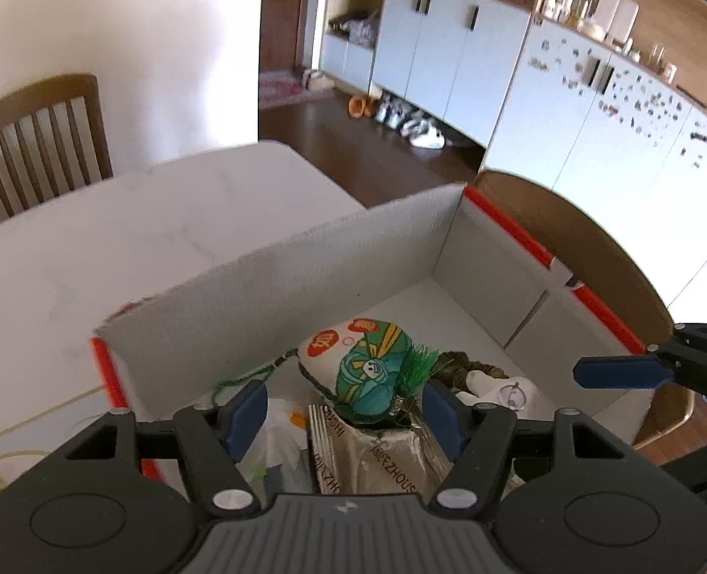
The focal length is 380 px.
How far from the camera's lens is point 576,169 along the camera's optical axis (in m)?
1.455

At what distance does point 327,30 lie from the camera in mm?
2345

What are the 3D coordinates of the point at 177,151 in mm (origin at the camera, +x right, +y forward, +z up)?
(-564, 1080, 439)

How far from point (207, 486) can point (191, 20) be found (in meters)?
1.155

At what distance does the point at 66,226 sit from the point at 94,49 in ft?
2.445

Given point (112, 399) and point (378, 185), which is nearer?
point (112, 399)

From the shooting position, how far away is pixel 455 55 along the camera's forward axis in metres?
1.679

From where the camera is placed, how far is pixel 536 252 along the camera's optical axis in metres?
0.248

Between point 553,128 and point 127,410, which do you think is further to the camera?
point 553,128

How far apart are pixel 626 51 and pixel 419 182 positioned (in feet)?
4.225

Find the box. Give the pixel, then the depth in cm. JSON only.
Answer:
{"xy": [299, 283], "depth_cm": 23.8}

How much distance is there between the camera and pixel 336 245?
0.239 meters

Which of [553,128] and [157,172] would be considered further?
[553,128]

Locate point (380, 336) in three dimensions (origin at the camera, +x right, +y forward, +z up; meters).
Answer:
(0.016, 0.222, -0.029)

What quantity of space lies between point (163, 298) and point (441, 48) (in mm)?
2095

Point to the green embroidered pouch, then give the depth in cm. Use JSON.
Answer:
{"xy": [362, 367], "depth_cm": 19.8}

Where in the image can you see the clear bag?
(273, 441)

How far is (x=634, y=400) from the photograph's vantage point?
0.633ft

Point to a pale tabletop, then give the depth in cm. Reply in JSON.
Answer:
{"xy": [70, 263], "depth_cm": 30.5}

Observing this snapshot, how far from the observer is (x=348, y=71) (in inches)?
93.36

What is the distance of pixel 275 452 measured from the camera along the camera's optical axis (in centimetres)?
17.4
